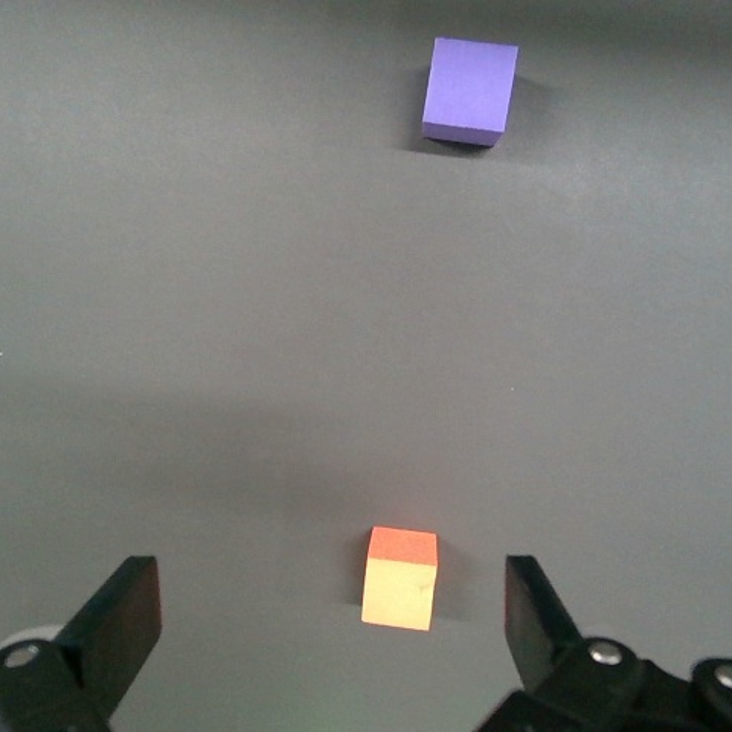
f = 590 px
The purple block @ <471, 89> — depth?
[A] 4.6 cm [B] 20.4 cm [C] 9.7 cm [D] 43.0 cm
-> [D]
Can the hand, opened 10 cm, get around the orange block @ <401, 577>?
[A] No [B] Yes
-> [B]
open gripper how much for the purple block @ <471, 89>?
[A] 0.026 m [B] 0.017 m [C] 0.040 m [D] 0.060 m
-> [D]
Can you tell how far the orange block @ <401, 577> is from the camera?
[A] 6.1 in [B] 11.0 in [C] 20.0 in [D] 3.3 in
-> [C]
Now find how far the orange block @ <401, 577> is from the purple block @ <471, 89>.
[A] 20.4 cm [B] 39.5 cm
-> [B]
